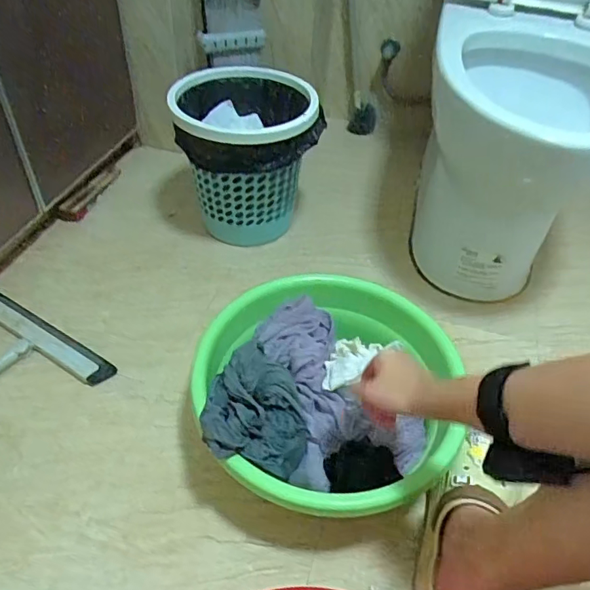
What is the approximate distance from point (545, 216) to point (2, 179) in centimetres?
93.0

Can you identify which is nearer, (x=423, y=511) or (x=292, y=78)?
(x=423, y=511)

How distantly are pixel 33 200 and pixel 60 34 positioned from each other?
0.36 meters

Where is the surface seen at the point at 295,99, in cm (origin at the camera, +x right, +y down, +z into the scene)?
(0.1, -38.6, 97.8)

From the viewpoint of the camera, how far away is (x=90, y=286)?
911 millimetres

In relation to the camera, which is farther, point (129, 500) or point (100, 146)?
point (100, 146)

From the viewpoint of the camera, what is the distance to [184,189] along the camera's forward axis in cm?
101.6

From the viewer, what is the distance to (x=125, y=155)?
115.1cm

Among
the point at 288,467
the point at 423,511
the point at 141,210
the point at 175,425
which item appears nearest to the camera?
the point at 288,467

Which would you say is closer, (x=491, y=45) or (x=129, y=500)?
(x=129, y=500)

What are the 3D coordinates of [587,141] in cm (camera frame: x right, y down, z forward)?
(36.5, -19.2, 61.8)

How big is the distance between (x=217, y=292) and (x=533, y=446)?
0.63m

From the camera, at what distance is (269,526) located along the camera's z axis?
0.65 meters

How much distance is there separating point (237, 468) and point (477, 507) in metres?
0.28

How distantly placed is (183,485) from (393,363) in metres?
0.35

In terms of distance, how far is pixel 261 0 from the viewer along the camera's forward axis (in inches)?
39.19

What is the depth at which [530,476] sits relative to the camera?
0.42 meters

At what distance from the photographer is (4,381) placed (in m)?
0.76

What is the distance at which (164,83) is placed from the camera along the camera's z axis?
110.8cm

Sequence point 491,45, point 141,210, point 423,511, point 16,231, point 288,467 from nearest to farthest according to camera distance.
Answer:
point 288,467 → point 423,511 → point 491,45 → point 16,231 → point 141,210

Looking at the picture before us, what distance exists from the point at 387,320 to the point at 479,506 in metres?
0.30

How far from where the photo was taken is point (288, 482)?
1.866ft

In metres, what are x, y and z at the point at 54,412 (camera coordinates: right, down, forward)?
(-0.357, 0.174, 0.735)
